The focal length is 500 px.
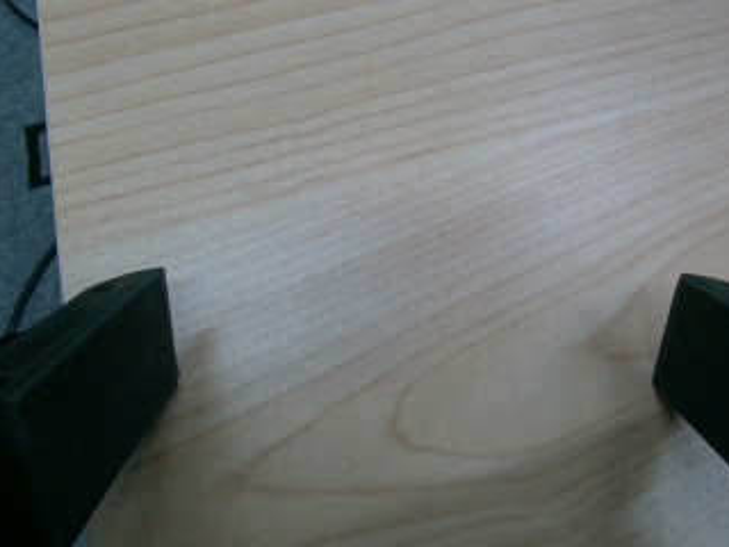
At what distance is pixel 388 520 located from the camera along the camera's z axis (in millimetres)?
86

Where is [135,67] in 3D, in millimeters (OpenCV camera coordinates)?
(-61, -54, 130)

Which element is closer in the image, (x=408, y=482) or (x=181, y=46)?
(x=408, y=482)

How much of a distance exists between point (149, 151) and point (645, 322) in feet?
0.387

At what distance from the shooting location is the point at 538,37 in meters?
0.135

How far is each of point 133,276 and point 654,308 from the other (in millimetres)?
101

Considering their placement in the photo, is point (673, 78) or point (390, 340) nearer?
point (390, 340)

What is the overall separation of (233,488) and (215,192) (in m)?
0.064

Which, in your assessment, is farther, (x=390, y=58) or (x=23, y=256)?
(x=23, y=256)

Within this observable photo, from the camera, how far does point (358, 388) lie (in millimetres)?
96

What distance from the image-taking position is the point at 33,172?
86.1cm

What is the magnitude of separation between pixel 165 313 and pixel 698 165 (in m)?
0.123

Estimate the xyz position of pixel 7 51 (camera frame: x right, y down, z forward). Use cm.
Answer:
(-70.7, -44.0, 97.9)

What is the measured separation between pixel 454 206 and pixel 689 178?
5.7cm

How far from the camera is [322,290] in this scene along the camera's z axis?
104mm

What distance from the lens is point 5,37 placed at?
99.5cm

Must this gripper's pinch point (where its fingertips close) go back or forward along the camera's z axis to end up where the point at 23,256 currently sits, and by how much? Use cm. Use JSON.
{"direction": "forward", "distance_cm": 68.2}

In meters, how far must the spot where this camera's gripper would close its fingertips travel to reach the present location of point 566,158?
0.052

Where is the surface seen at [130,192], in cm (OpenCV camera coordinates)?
(-5.4, -1.9, 11.4)

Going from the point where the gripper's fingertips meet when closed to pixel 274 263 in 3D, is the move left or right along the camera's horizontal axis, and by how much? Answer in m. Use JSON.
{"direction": "left", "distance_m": 0.030}

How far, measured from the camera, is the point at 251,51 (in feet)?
0.436

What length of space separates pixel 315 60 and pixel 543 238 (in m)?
0.075

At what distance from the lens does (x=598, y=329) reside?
10.0 centimetres

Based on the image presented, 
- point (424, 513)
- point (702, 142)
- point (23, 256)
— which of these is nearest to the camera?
point (424, 513)

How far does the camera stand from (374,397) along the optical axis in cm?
9.5

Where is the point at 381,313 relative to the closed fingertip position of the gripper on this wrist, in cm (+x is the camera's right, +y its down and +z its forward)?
(-0.7, 0.1, -1.2)

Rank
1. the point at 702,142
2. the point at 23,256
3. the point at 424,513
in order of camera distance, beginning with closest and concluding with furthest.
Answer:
1. the point at 424,513
2. the point at 702,142
3. the point at 23,256
